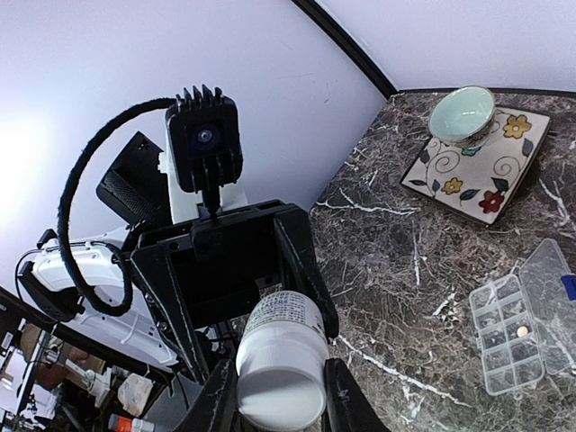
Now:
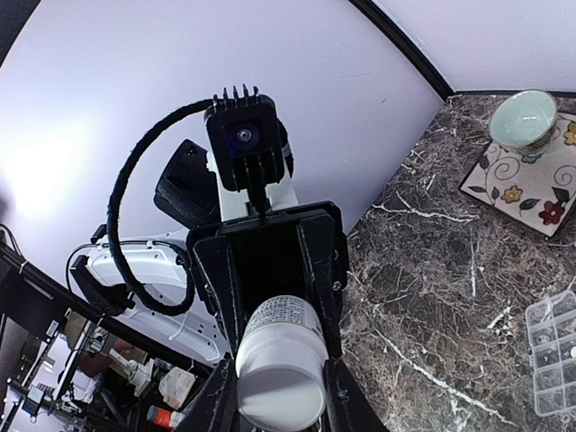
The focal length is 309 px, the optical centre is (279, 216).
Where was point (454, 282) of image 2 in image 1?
[397, 272]
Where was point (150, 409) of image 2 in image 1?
[111, 418]
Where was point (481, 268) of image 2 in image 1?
[424, 258]
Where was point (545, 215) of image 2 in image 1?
[485, 204]
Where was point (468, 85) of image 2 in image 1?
[410, 83]
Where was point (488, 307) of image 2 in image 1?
[432, 294]
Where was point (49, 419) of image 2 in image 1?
out of view
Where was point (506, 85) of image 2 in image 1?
[447, 83]
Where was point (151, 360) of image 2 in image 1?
[108, 369]
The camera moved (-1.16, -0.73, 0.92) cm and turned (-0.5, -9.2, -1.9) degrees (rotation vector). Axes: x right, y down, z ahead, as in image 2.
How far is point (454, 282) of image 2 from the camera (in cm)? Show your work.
In image 1: (397, 272)
Lens distortion: too large to triangulate
Depth by eye: about 39.3 cm
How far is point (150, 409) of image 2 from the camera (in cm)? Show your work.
In image 1: (111, 418)
Lens distortion: too large to triangulate
Depth by eye: about 72.9 cm
